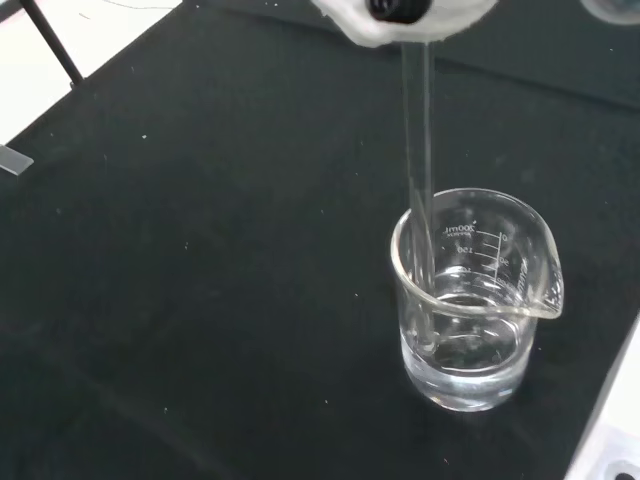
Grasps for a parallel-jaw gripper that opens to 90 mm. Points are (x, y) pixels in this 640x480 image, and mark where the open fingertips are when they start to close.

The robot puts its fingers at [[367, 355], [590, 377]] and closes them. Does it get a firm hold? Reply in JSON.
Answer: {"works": false, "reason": "slips"}

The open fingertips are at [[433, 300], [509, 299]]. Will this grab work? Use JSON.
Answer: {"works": false, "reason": "too_narrow"}

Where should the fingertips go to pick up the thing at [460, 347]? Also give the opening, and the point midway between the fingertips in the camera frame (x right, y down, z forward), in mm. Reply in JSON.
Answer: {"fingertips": [[372, 275], [578, 296]], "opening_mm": 90, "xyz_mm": [67, 20, 278]}

